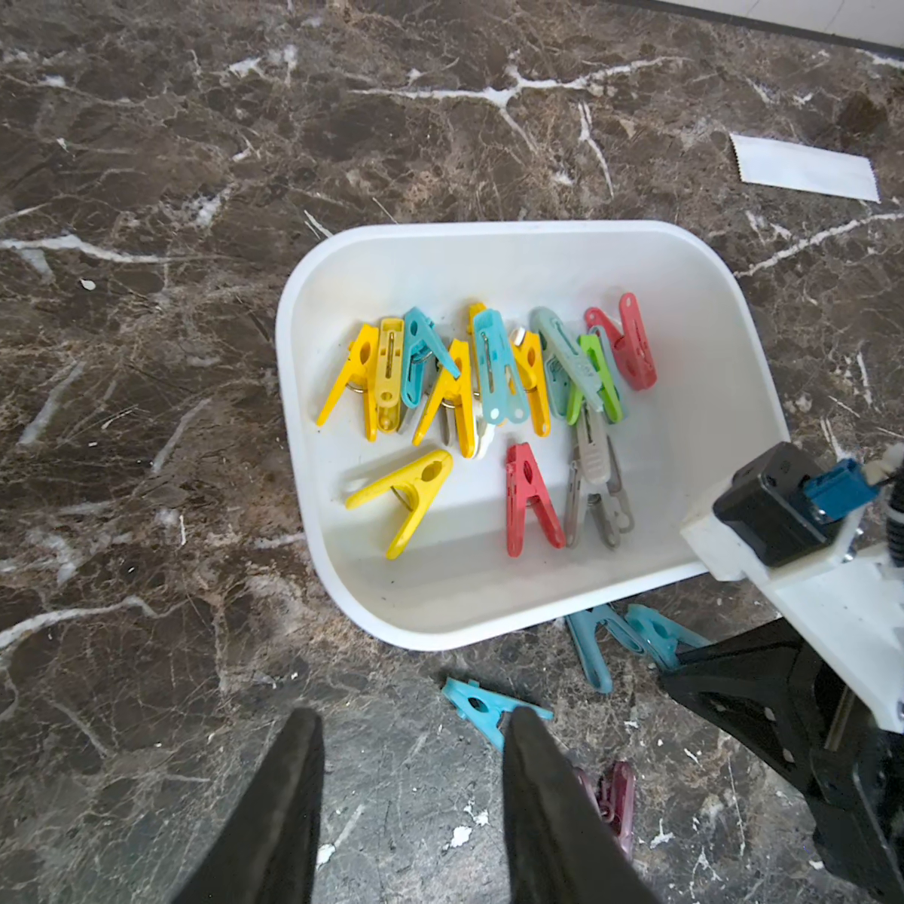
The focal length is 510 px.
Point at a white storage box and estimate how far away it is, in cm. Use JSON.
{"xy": [450, 594], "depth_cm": 24.7}
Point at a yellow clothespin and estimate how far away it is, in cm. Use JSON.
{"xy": [415, 481], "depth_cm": 24.7}
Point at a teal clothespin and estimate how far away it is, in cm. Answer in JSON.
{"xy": [481, 704], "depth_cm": 24.4}
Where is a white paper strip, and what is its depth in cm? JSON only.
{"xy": [782, 164], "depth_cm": 40.4}
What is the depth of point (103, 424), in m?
0.228
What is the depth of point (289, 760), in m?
0.080
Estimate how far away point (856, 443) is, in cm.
36.3
